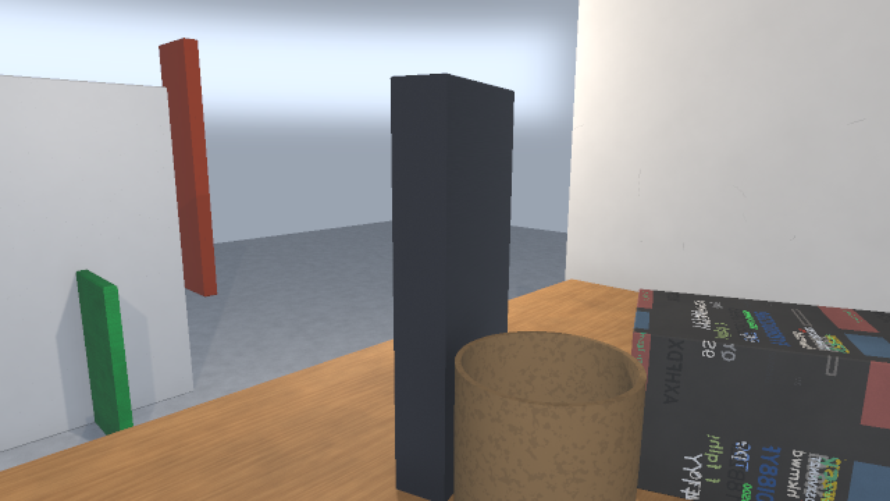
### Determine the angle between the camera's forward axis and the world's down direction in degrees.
79°

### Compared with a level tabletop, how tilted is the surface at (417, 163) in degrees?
90°

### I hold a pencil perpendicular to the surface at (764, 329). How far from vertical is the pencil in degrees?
0°

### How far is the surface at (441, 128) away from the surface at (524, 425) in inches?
6.2 inches

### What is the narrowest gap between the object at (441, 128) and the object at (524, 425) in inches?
0.4 inches

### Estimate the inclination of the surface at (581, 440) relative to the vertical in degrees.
0°

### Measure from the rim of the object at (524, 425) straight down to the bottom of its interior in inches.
4.1 inches

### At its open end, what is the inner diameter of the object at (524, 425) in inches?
3.7 inches

